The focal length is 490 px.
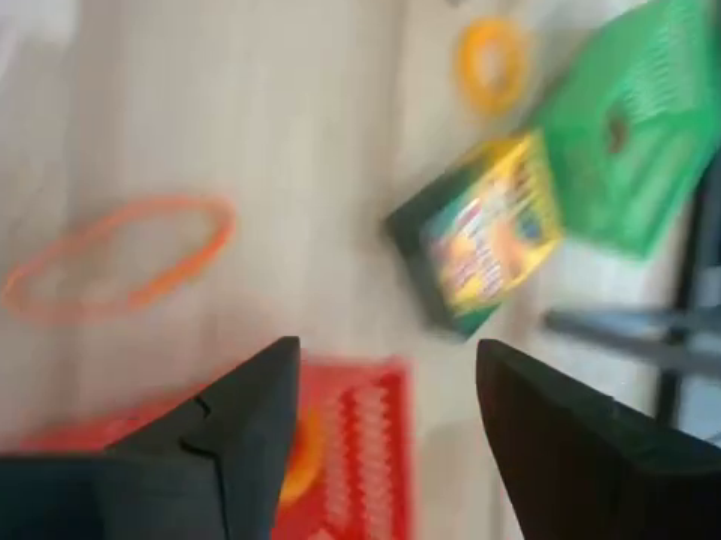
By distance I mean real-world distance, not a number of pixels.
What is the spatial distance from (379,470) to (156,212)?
0.14 meters

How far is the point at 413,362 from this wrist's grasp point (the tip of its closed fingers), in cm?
16.4

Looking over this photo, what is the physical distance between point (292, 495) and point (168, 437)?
0.15 metres

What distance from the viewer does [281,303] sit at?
213 mm

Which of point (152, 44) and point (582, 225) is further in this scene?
point (582, 225)

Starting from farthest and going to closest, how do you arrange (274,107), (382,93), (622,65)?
(622,65) → (382,93) → (274,107)

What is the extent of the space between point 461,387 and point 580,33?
248 millimetres

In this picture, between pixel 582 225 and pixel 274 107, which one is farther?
pixel 582 225

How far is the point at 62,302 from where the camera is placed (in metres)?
0.16

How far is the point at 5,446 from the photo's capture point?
0.514ft

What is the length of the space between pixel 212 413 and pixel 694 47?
0.39 m

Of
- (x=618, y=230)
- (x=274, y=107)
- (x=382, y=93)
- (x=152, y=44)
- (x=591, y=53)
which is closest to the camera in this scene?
(x=152, y=44)

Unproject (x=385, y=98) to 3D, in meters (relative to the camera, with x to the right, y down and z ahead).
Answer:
(0.012, -0.082, 0.234)

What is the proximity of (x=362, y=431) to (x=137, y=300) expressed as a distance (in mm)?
105

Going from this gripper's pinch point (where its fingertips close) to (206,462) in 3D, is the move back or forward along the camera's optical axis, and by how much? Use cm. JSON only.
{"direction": "back", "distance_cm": 5.4}

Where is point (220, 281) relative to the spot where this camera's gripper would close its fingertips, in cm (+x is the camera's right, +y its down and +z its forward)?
(-6.5, -1.5, 8.6)

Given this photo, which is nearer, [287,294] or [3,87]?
[3,87]

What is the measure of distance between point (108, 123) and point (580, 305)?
33.8cm

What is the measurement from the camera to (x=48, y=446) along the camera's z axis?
6.35 inches

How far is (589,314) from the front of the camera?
1.256 ft

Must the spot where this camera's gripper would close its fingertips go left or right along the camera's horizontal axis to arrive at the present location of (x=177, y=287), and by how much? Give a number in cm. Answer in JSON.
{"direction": "left", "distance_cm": 7.9}

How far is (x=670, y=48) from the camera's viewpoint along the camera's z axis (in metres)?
0.33

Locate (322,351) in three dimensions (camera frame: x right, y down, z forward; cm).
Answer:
(-1.8, 3.9, 23.1)

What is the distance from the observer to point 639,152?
1.202ft

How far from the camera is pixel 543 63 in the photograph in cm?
30.6

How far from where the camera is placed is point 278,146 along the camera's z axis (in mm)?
203

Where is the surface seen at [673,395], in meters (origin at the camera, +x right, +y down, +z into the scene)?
(0.314, 0.126, 0.488)
